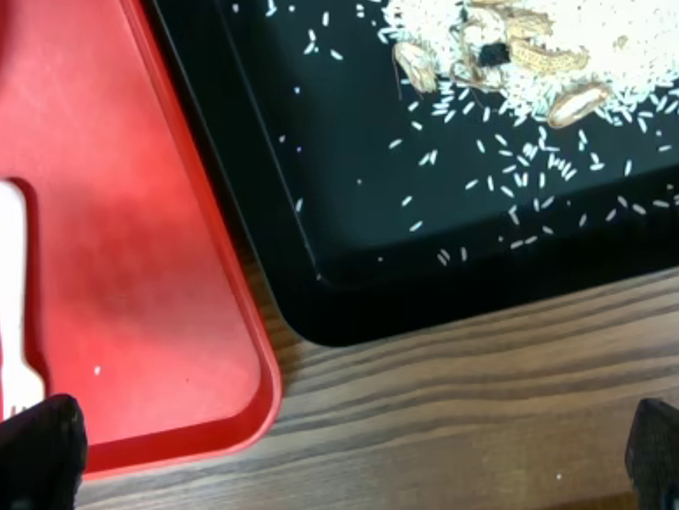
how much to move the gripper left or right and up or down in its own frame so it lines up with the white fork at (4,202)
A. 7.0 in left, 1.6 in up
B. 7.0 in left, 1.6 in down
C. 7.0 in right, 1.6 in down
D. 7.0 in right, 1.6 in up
B
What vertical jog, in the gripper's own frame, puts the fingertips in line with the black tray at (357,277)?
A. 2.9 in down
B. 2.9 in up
A
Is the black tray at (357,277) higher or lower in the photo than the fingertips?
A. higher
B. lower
A
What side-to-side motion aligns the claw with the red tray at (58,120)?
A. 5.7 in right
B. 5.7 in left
B
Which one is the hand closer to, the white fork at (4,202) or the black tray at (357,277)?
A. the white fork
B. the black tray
B
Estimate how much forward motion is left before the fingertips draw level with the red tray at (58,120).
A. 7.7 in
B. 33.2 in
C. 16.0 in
A
